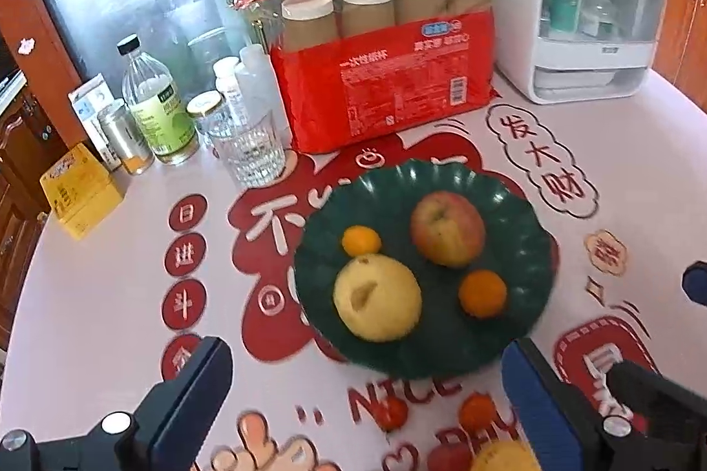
<question>To keep the part of the white cabinet-like box at (585, 8) in the shot while discarding one half, left or right, which half goes?</question>
<answer>left</answer>
<question>If a slot were just wide enough for the red-yellow apple to pass through, could the dark green scalloped plate at (430, 347) pass through it too?</question>
<answer>no</answer>
